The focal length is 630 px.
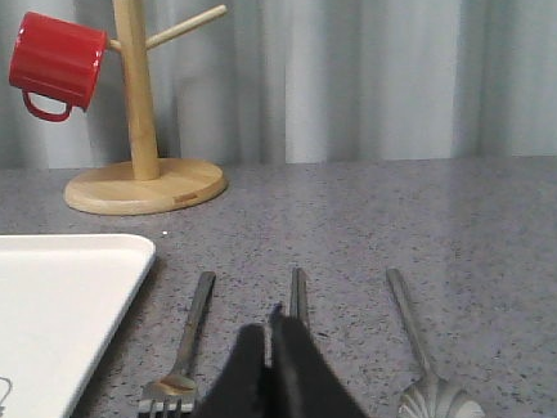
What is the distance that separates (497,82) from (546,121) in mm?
65

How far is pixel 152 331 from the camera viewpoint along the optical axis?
0.353 meters

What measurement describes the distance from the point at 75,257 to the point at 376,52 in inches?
14.80

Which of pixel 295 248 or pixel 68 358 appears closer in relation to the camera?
pixel 68 358

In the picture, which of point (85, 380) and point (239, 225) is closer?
point (85, 380)

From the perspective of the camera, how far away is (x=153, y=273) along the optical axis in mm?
424

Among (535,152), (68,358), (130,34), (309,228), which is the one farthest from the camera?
(535,152)

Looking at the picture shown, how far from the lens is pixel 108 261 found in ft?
1.444

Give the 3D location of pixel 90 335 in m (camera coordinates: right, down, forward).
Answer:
(-0.103, 0.069, 0.348)

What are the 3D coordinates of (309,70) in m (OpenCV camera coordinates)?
(0.031, -0.141, 0.640)

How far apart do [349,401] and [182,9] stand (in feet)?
1.959

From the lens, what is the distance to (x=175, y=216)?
0.528 m

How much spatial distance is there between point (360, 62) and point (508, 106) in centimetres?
16.3

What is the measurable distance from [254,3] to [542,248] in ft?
1.213

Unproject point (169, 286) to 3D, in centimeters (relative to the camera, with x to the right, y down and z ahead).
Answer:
(-7.0, 4.9, 40.4)

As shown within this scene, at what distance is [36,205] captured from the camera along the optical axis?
1.846ft

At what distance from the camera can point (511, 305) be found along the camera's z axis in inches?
14.68

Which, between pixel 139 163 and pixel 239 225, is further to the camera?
pixel 139 163

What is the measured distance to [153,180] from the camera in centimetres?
58.5

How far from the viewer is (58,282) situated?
411 mm

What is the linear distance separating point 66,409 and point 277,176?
0.390 metres

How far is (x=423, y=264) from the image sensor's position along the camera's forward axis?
427mm

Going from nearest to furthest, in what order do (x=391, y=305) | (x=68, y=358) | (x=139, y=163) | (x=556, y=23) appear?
(x=68, y=358) < (x=391, y=305) < (x=139, y=163) < (x=556, y=23)
